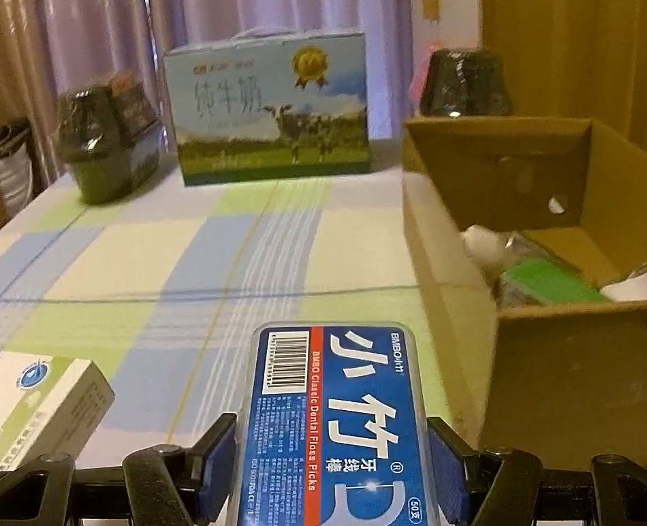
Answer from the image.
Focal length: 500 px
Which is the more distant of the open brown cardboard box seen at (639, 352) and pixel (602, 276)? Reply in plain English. Given the open brown cardboard box seen at (639, 352) and pixel (602, 276), the farther one from the lens is pixel (602, 276).
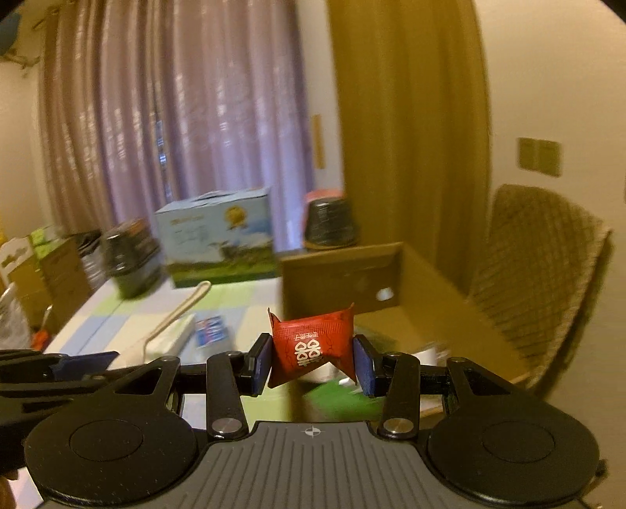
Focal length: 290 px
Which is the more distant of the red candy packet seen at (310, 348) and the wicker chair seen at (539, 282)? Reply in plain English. Given the red candy packet seen at (310, 348) and the wicker chair seen at (539, 282), the farther one from the lens is the wicker chair.
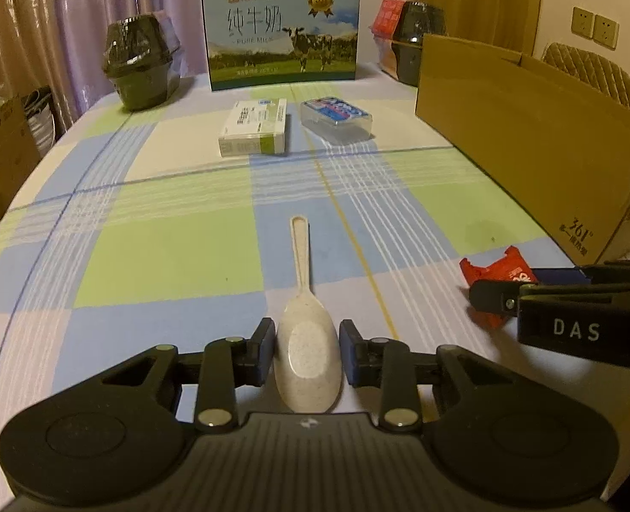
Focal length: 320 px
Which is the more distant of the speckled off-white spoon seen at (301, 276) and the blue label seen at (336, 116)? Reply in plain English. Given the speckled off-white spoon seen at (301, 276) and the blue label seen at (336, 116), the farther one from the lens is the blue label.
